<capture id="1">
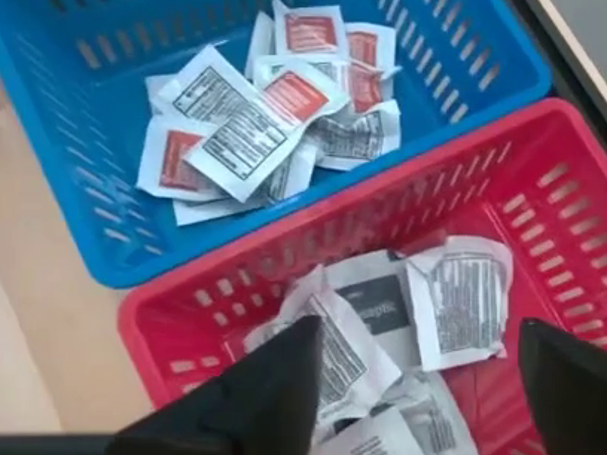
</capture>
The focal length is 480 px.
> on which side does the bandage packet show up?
Left.
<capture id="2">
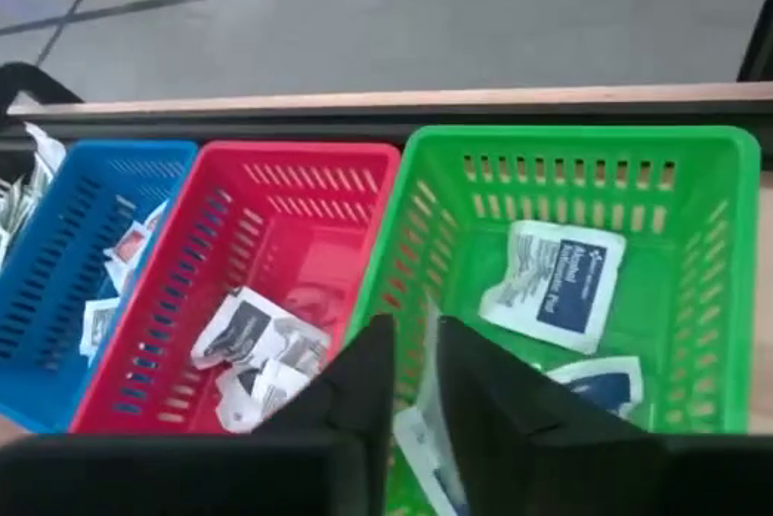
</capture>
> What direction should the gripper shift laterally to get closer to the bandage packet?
Right.
